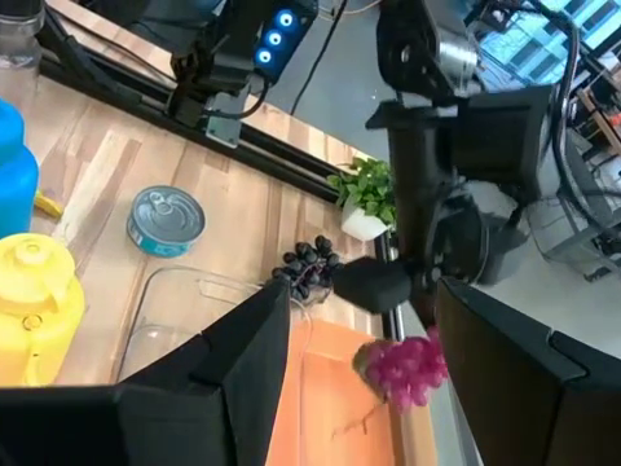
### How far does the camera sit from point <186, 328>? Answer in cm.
About 47.9 cm.

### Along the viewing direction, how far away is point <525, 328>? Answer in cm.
Approximately 7.4 cm.

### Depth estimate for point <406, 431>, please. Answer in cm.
52.5 cm from the camera.

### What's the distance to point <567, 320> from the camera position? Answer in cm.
Somewhere near 270.2 cm.

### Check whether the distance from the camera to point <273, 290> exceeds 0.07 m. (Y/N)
Y

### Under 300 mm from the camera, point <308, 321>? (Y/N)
N

